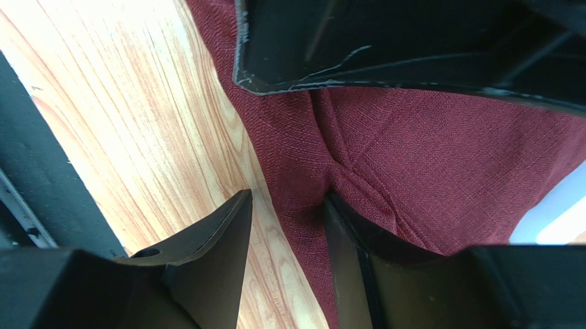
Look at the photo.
What's the horizontal offset of the cloth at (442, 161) from the tool tip in this view?
1: 9 cm to the right 2: 9 cm to the left
=> 1
I need the approach-axis distance from the fingertips to the cloth. Roughly is fine.
=> 3 cm
